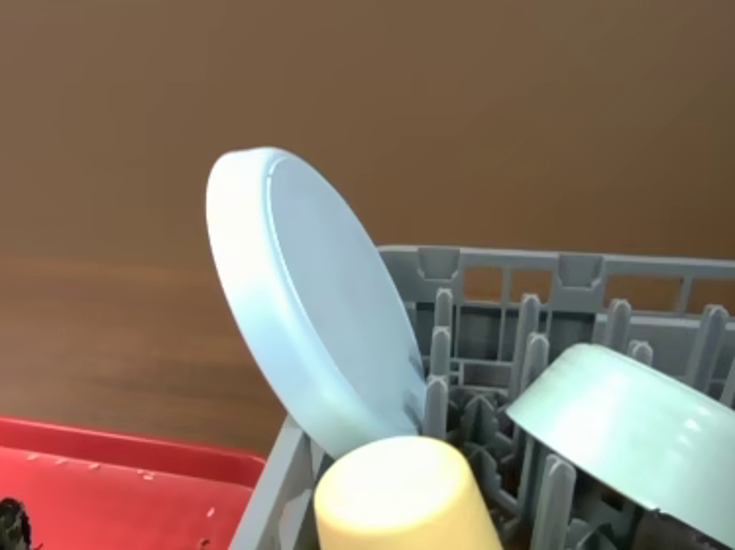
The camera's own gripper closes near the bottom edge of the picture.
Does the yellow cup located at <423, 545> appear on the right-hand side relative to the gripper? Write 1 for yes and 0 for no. 1
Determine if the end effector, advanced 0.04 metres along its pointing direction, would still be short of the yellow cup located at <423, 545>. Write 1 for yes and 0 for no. 1
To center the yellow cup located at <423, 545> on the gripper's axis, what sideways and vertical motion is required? 0.030 metres to the right and 0.083 metres down
